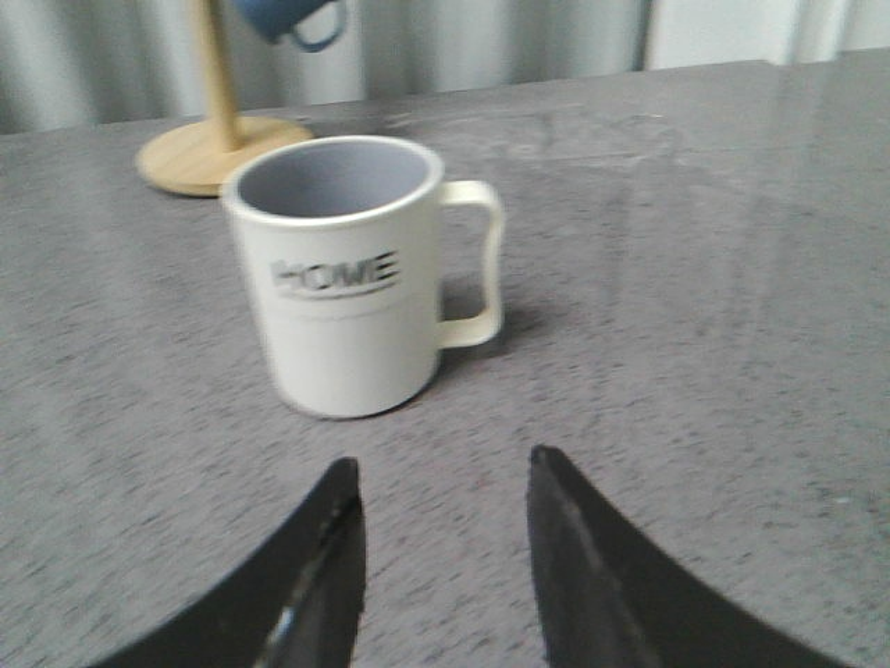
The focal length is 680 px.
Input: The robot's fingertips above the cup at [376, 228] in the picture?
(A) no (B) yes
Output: A
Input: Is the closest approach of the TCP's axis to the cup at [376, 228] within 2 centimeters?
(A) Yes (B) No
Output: B
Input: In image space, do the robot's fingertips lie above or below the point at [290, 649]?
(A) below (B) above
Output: B
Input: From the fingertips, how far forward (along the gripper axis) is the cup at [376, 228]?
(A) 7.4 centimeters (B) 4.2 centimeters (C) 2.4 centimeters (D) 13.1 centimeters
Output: D
